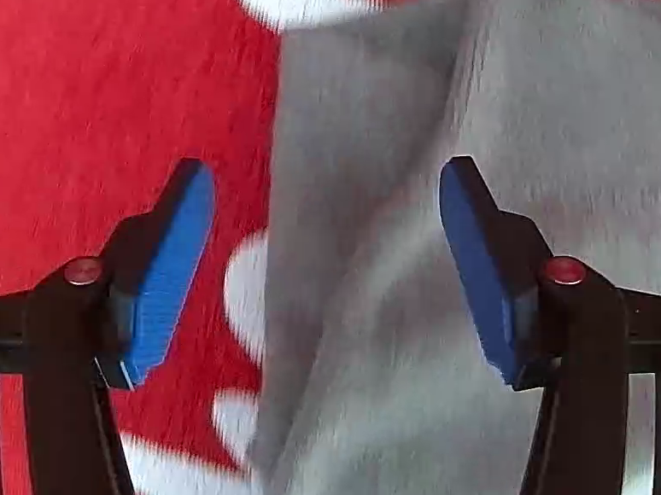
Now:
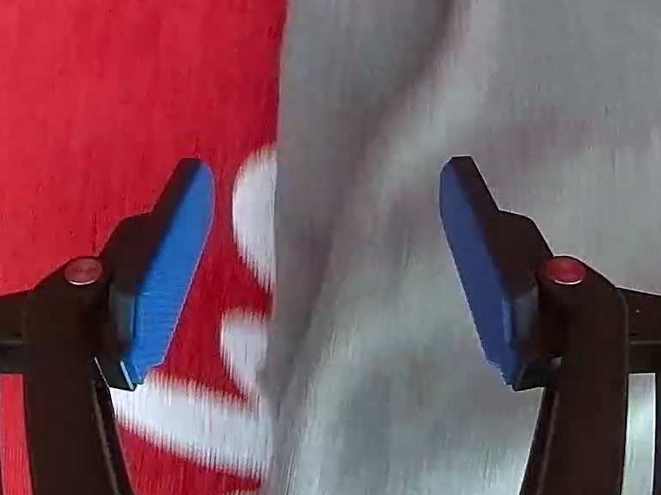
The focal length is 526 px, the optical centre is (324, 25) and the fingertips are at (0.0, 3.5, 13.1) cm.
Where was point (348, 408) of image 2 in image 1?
[336, 492]
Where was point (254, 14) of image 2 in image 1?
[246, 82]
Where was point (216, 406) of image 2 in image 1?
[209, 474]
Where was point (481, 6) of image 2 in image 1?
[485, 68]
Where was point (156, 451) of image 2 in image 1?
out of view
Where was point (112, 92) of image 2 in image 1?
[104, 155]
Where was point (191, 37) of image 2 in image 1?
[183, 103]
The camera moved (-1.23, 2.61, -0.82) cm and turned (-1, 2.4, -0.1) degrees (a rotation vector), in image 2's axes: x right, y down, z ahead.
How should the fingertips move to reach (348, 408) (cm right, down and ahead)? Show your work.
In image 1: (336, 492)
Lens distortion: too large to triangulate
Depth ≈ 13.3 cm
Right of the camera ≈ 0.8 cm
Down from the camera ≈ 12.0 cm
Offset = (right, down, depth) - fingertips = (0.8, 12.0, 13.3) - (0.0, 3.5, 13.1) = (0.8, 8.5, 0.2) cm
Would the fingertips close on that exact spot? no
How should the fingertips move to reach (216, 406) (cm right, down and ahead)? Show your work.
In image 1: (209, 474)
Lens distortion: too large to triangulate
Depth ≈ 15.4 cm
Right of the camera ≈ -4.0 cm
Down from the camera ≈ 14.1 cm
Offset = (right, down, depth) - fingertips = (-4.0, 14.1, 15.4) - (0.0, 3.5, 13.1) = (-4.0, 10.6, 2.3) cm
Would the fingertips close on that exact spot? no
